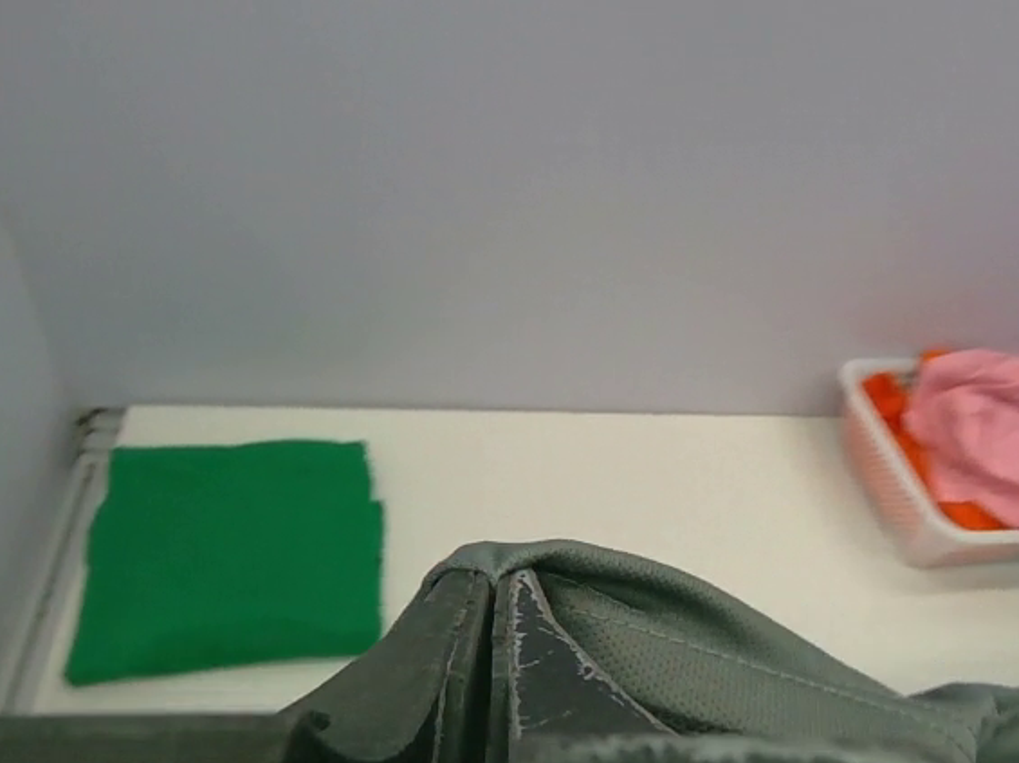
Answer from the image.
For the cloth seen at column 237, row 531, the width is 9.8 in.
